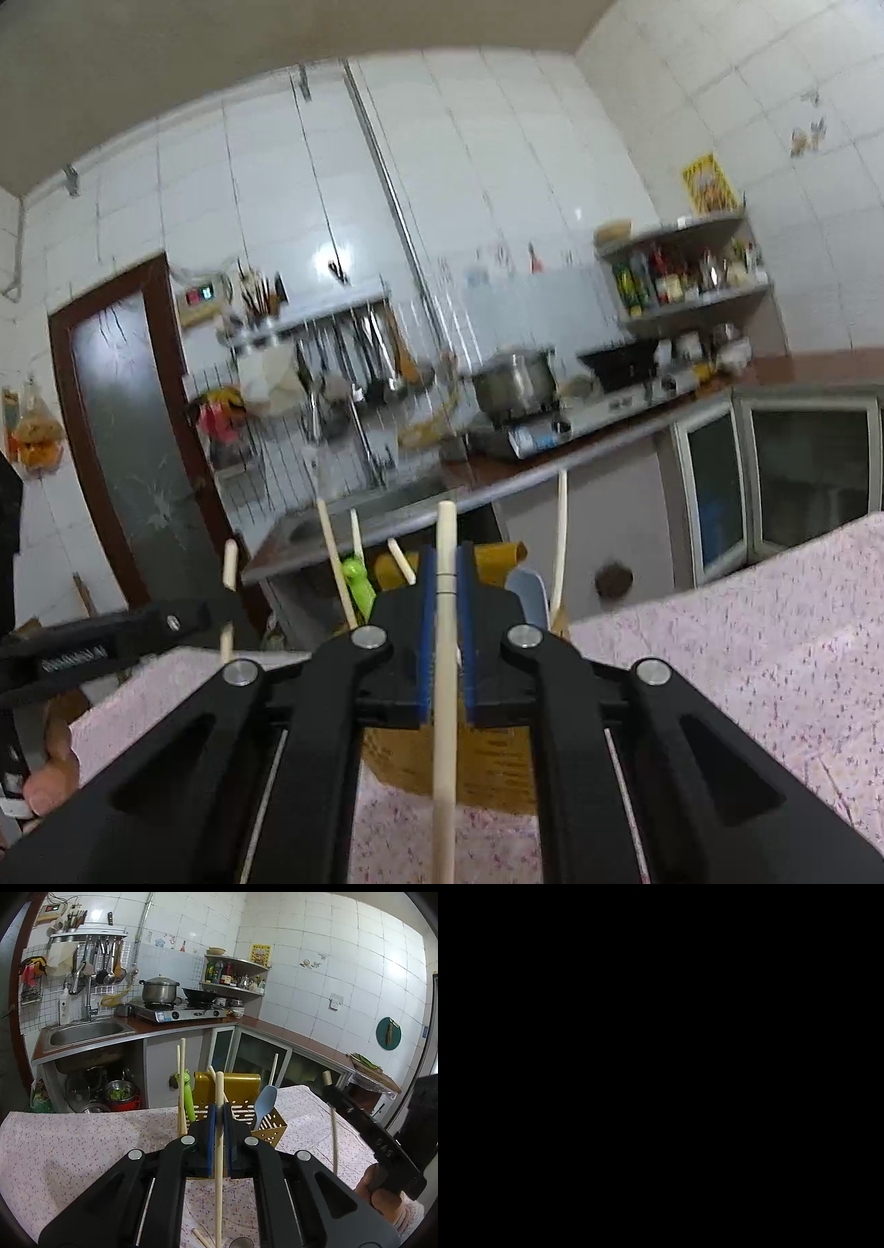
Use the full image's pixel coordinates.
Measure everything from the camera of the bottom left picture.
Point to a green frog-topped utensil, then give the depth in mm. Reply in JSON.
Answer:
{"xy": [189, 1096], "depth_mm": 235}

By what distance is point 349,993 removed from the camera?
1226 millimetres

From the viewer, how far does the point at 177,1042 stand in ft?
3.685

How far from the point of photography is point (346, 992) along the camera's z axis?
124.2cm

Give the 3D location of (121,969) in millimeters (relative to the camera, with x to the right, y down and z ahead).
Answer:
(-694, -693, 919)

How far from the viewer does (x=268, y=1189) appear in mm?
50

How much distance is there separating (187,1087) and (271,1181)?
19.0cm

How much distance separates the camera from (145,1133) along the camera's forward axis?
304 millimetres

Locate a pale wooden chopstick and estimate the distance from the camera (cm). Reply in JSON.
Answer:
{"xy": [218, 1155], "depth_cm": 11.8}

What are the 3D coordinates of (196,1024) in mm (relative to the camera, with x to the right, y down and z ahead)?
(-150, -294, 1146)

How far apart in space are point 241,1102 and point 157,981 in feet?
3.283

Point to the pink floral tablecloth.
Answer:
(68, 1147)

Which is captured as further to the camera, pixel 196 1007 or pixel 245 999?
pixel 245 999

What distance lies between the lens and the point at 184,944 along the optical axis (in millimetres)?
1298

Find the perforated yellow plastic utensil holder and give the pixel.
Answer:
(270, 1125)

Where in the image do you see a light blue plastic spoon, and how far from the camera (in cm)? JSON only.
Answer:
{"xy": [263, 1104], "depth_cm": 26.0}

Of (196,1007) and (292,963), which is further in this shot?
(292,963)

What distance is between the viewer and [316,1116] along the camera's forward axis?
0.443 metres

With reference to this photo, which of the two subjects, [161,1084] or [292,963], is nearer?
[161,1084]

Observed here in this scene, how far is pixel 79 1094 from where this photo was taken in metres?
0.910

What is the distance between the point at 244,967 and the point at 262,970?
0.743 ft

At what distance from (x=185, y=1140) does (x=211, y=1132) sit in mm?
18
